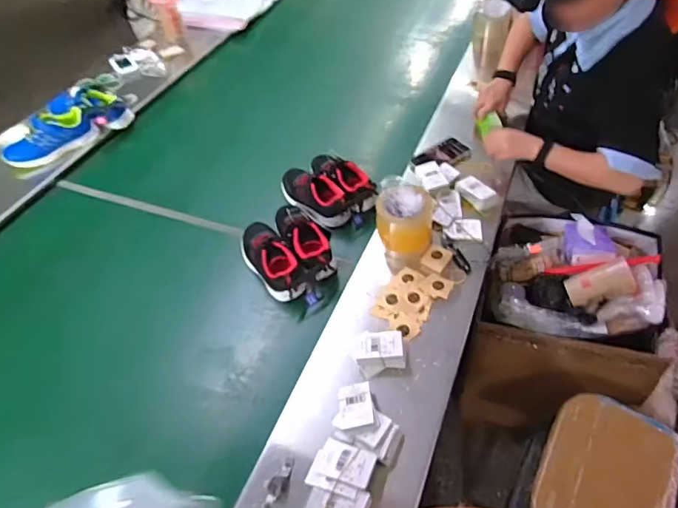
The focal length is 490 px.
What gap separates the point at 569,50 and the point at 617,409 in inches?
29.80

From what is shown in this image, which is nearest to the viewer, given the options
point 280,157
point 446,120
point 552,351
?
point 552,351

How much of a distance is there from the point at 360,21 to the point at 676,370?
1.543 meters

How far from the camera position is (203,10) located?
4.947ft

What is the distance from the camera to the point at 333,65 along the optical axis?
1588mm

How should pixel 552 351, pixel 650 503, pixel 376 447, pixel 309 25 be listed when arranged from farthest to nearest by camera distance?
pixel 309 25
pixel 552 351
pixel 650 503
pixel 376 447

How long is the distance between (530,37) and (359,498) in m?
1.091

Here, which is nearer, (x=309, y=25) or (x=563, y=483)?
(x=563, y=483)

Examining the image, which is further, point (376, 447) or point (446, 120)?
point (446, 120)

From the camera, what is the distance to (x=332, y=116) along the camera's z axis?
1.458 meters

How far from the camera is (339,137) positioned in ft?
4.595

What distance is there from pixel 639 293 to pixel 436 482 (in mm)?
771

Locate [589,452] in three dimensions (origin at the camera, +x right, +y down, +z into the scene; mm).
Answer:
(466, 367, 880)

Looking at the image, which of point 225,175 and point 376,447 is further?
point 225,175

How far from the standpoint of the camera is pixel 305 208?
1.059 m

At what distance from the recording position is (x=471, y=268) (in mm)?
934

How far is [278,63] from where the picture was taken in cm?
160.2

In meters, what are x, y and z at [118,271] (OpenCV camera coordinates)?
(-0.445, 0.033, 1.088)

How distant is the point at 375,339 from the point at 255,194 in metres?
0.555

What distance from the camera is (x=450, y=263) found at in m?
0.942

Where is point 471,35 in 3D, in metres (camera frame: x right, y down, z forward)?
(0.410, -0.672, 1.432)

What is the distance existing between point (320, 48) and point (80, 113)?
2.544 ft

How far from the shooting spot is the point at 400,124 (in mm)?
1378
